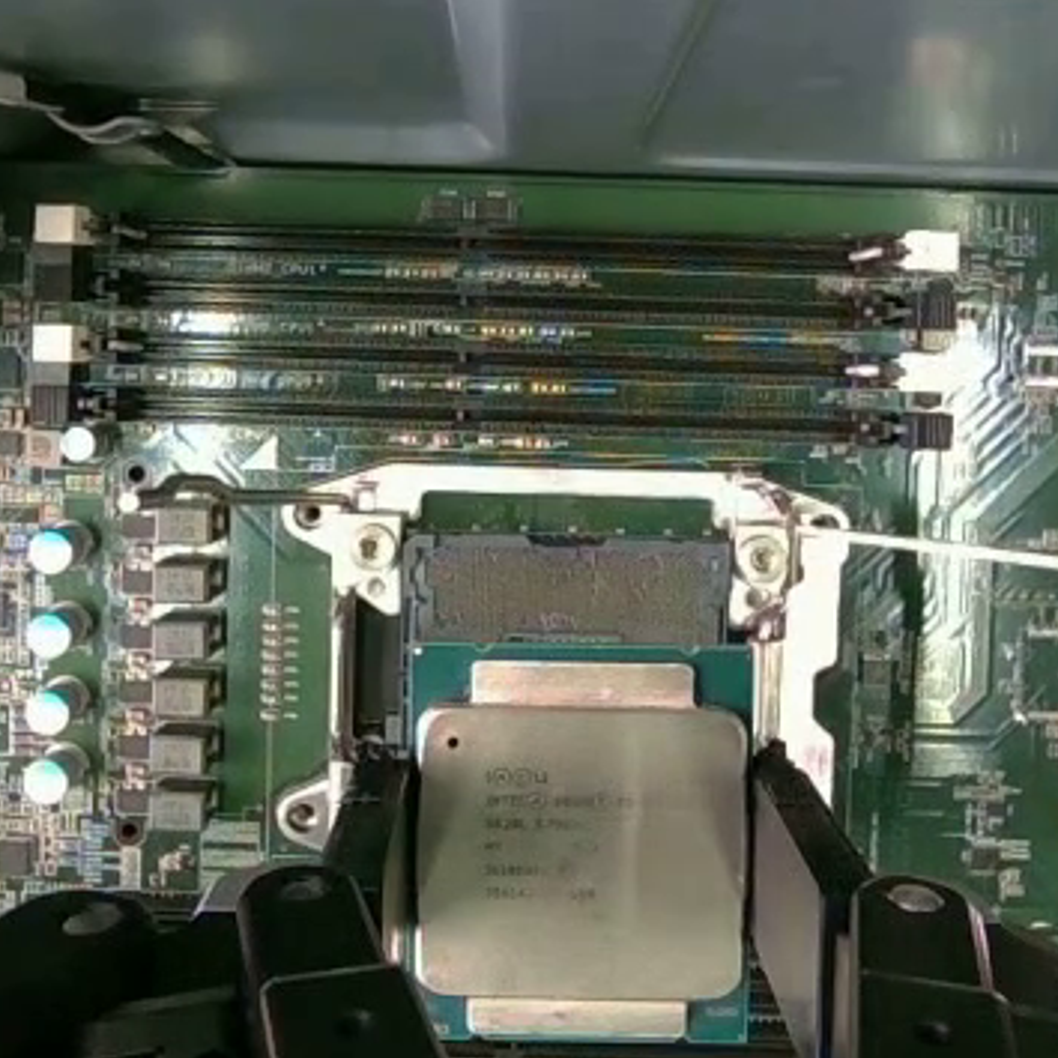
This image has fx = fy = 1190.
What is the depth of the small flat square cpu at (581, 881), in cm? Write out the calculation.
True span ~ 3.8 cm
Opposite edges: (581, 709), (581, 999)
Apparent span = 999 - 709 = 290 px
Depth = focal length * true span / apparent span = 1190 * 3.8 / 290 = 15.6 cm
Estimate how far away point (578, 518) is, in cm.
22.0
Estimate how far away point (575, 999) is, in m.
0.153
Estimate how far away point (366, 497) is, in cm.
21.9
